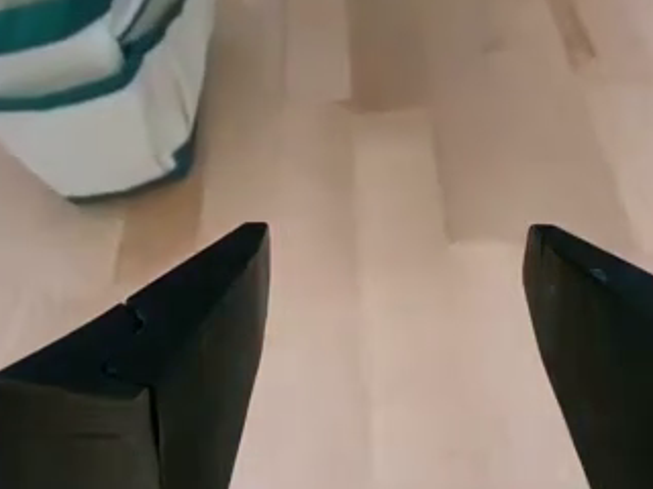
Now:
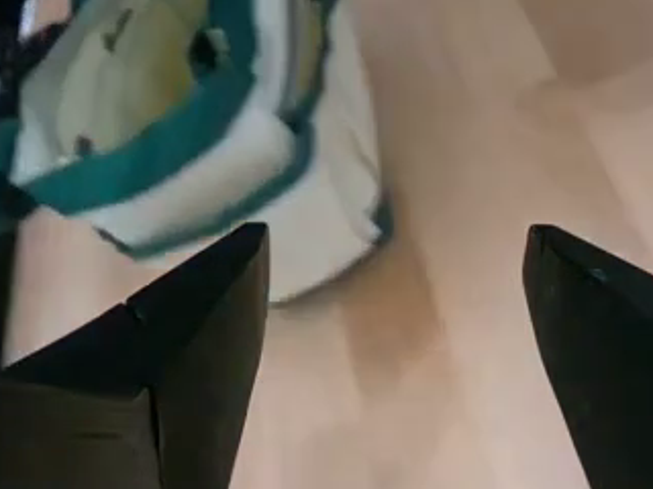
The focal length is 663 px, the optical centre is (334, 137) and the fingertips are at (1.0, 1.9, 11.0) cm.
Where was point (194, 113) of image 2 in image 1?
[53, 10]
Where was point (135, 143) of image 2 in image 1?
[0, 16]
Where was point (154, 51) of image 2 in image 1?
out of view
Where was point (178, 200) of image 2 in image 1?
[18, 72]
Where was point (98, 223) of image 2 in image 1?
out of view
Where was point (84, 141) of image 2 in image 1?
out of view
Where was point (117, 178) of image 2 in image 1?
out of view
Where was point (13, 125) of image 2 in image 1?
out of view
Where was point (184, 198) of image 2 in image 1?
[23, 72]
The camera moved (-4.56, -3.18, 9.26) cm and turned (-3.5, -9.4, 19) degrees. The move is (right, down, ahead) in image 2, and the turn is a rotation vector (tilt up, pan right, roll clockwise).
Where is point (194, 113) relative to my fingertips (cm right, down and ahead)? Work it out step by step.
Match in image 1: (53, 10)
Lens distortion: small
Without the rotation = (53, 10) rotated by (3.5, 9.4, -19) degrees = (140, 54)
Shift in y = 54 − 113 = -59 px
Pixels from centre = 54 − 137 = -83 px
Depth = (focal length × move down − pixels from centre × move ahead) ÷ shift = (663 × (-3.18) − (-83) × 9.26) ÷ (-59) = (-2108.34 − (-768.58)) ÷ (-59) = -1339.76 ÷ (-59) = 22.7 cm
Right of the camera = (x − centre x) × depth ÷ focal length = (194 − 334) × 22.7 ÷ 663 = -4.8 cm
Down from the camera = (y − centre y) × depth ÷ focal length = (113 − 137) × 22.7 ÷ 663 = -0.8 cm
From the fingertips = (right, down, depth) − fingertips = (-4.8, -0.8, 22.7) − (1.0, 1.9, 11.0) = (-5.8, -2.7, 11.7) cm
Between the fingers? no
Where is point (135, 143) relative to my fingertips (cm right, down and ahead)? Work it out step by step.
Match in image 1: (0, 16)
Lens distortion: small
Without the rotation = (0, 16) rotated by (3.5, 9.4, -19) degrees = (98, 76)
Shift in y = 76 − 143 = -67 px
Pixels from centre = 76 − 137 = -61 px
Depth = (focal length × move down − pixels from centre × move ahead) ÷ shift = (663 × (-3.18) − (-61) × 9.26) ÷ (-67) = (-2108.34 − (-564.86)) ÷ (-67) = -1543.48 ÷ (-67) = 23.0 cm
Right of the camera = (x − centre x) × depth ÷ focal length = (135 − 334) × 23.0 ÷ 663 = -6.9 cm
Down from the camera = (y − centre y) × depth ÷ focal length = (143 − 137) × 23.0 ÷ 663 = 0.2 cm
From the fingertips = (right, down, depth) − fingertips = (-6.9, 0.2, 23.0) − (1.0, 1.9, 11.0) = (-7.9, -1.7, 12.0) cm
Between the fingers? no
